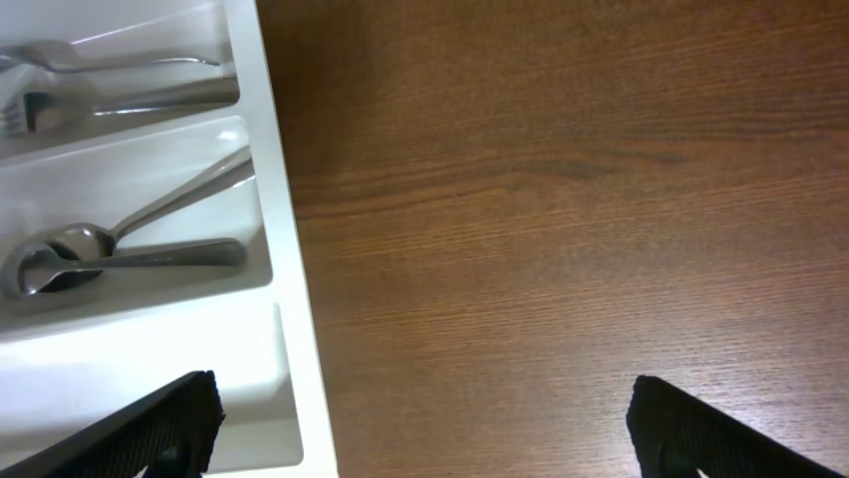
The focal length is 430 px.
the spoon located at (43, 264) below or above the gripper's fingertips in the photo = above
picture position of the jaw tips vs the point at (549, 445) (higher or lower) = higher
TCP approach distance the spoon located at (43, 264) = 19 cm
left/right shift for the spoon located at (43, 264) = 27 cm to the left
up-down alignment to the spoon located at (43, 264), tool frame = 7 cm down
